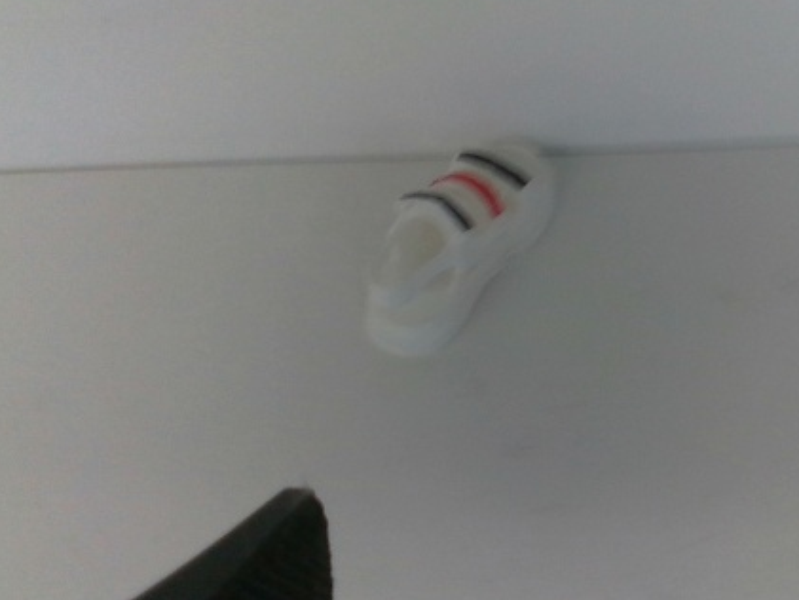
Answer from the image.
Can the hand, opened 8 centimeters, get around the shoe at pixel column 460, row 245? yep
